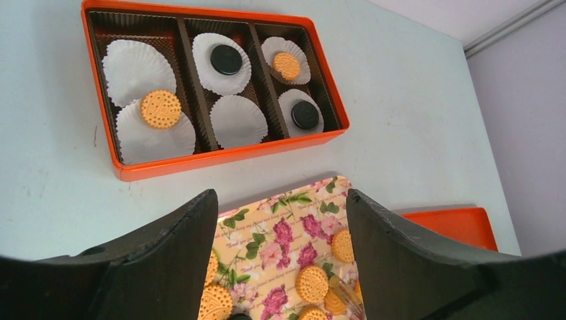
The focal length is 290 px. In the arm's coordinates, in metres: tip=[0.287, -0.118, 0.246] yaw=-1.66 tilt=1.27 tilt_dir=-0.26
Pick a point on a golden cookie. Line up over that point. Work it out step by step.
Golden cookie: pixel (159, 108)
Spot straight below the gripper: (194, 234)
Gap right in the picture ~ -0.060 m
Gap up in the picture ~ 0.145 m
Picture right, in the arm's axes = (cos(yaw), sin(yaw)) = (cos(-1.66), sin(-1.66)) = (-0.089, -0.996)
Picture up, in the arm's axes = (-sin(yaw), cos(yaw)) = (0.996, -0.089)
Move = gap right * picture right + gap up * picture up = -0.060 * (-0.089, -0.996) + 0.145 * (0.996, -0.089) = (0.150, 0.047) m
New position = tip + move = (0.287, -0.118) + (0.150, 0.047) = (0.437, -0.071) m
Distance to move = sqrt(0.150**2 + 0.047**2) = 0.157 m
Lined up to begin with (within 0.02 m)? 0.157 >= 0.02, so no
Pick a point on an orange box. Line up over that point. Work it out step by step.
Orange box: pixel (267, 25)
Spot straight below the gripper: (194, 234)
Gap right in the picture ~ 0.069 m
Gap up in the picture ~ 0.308 m
Picture right, in the arm's axes = (cos(yaw), sin(yaw)) = (cos(-1.66), sin(-1.66)) = (-0.089, -0.996)
Picture up, in the arm's axes = (-sin(yaw), cos(yaw)) = (0.996, -0.089)
Move = gap right * picture right + gap up * picture up = 0.069 * (-0.089, -0.996) + 0.308 * (0.996, -0.089) = (0.301, -0.096) m
New position = tip + move = (0.287, -0.118) + (0.301, -0.096) = (0.588, -0.214) m
Distance to move = sqrt(0.301**2 + (-0.096)**2) = 0.316 m
Lined up to begin with (within 0.02 m)? 0.316 >= 0.02, so no
